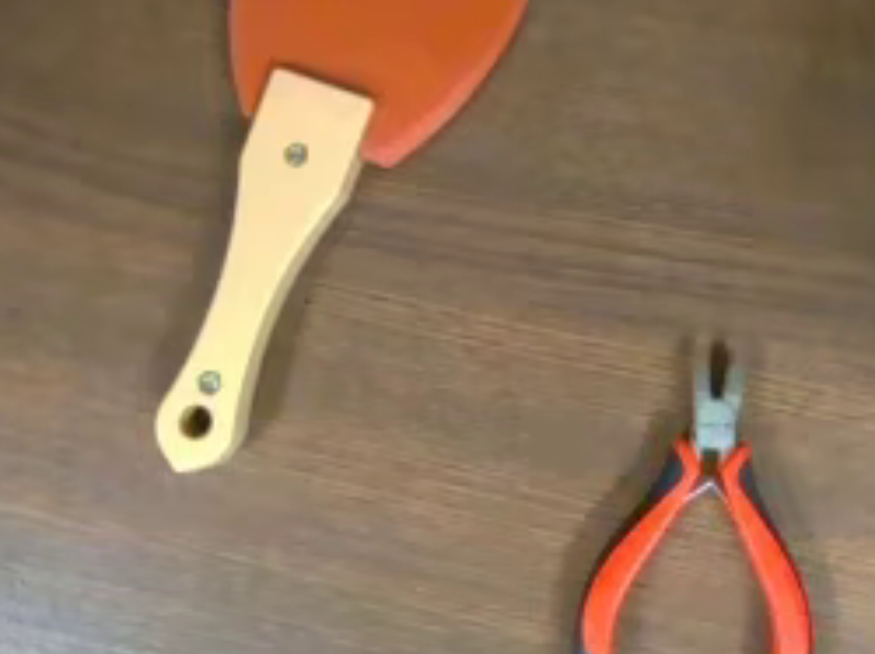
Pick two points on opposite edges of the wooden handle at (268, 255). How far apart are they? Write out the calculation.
True size: about 12.5 cm
Edges: (199, 465), (326, 84)
Apparent size = sqrt((326 - 199)^2 + (465 - 84)^2) = 402 px
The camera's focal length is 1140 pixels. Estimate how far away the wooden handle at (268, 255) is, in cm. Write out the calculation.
Distance = focal length * true size / apparent size = 1140 * 12.5 / 402 = 35.4 cm
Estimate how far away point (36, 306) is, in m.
0.38
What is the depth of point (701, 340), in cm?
35.8
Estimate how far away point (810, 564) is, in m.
0.35
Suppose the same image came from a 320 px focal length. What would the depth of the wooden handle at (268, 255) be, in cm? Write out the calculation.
Distance = focal length * true size / apparent size = 320 * 12.5 / 402 = 10.0 cm
